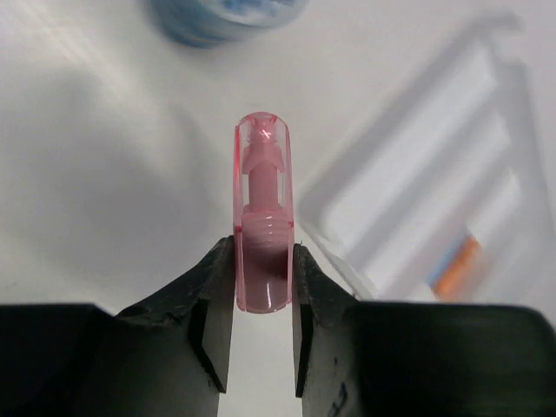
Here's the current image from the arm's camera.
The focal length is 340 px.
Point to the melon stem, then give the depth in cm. I don't see any melon stem in this image.
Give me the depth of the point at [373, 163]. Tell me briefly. Close to 31cm.
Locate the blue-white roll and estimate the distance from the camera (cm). [227, 13], 14cm
